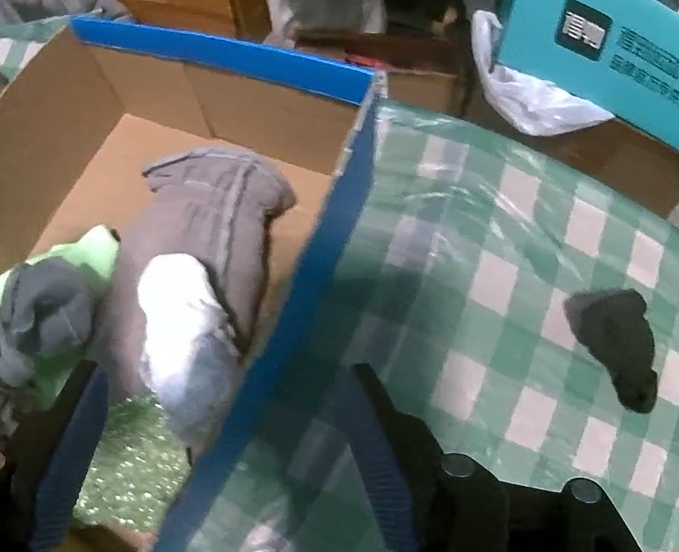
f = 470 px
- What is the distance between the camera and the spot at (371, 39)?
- 698 mm.
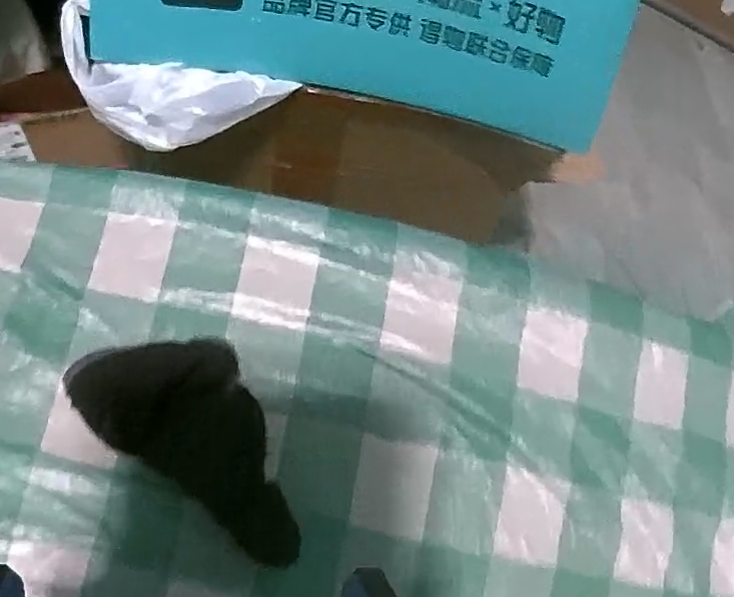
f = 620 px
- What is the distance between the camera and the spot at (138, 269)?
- 239 mm.
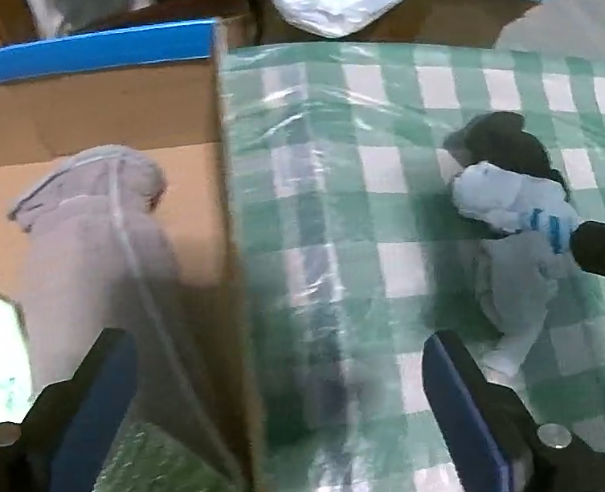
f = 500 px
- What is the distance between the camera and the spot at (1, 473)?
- 62 mm.
